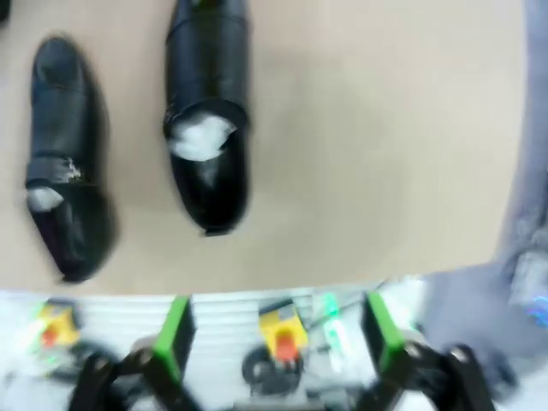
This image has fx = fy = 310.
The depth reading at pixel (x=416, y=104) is 33.1 centimetres.
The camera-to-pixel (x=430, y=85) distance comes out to 32.3 centimetres.
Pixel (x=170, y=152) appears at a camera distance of 26.1 centimetres.
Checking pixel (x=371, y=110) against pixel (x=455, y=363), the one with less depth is pixel (x=455, y=363).
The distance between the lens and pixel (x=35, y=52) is 25.7 centimetres.
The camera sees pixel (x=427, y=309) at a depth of 164.2 centimetres.
